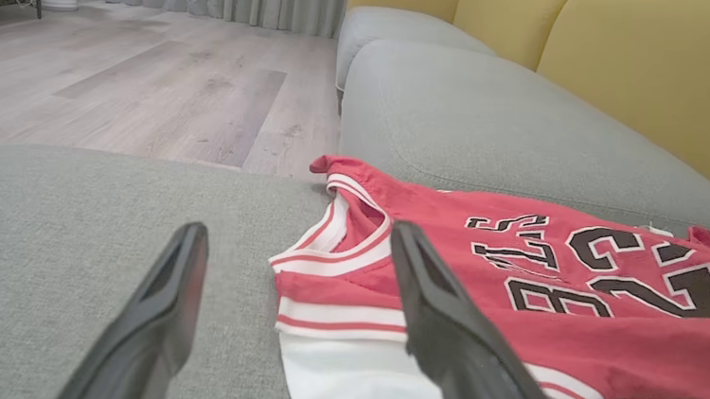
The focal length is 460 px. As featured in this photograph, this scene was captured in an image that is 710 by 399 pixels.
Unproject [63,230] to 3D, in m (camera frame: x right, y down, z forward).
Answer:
(-0.191, 0.020, 0.282)

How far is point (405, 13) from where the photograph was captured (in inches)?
91.37

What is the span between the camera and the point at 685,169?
2.644 feet

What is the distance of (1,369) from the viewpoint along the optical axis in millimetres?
186

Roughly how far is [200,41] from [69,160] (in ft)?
7.946

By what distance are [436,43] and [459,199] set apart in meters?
1.302

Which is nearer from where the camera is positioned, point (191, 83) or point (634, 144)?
point (634, 144)

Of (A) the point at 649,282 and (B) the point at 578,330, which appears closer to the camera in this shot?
(B) the point at 578,330

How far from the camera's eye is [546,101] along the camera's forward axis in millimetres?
999

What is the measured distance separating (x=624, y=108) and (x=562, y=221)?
0.887 metres

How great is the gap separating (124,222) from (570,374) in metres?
0.277

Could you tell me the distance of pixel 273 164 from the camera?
130.4cm

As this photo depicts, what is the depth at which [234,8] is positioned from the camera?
3.349 metres

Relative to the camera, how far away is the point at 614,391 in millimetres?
233

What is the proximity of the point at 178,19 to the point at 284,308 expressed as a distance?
10.976 ft

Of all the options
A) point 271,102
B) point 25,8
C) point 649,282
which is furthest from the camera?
point 25,8

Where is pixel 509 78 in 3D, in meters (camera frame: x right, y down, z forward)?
(0.370, -0.295, 1.172)

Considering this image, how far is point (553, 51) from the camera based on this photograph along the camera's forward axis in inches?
60.19

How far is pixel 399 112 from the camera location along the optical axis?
2.629ft

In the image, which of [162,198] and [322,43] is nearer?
[162,198]

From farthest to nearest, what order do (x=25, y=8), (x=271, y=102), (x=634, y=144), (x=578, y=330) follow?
(x=25, y=8)
(x=271, y=102)
(x=634, y=144)
(x=578, y=330)

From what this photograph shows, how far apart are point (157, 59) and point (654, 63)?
1881 millimetres

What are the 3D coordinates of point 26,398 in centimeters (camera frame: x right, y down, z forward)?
(-13.8, 8.5, 17.8)
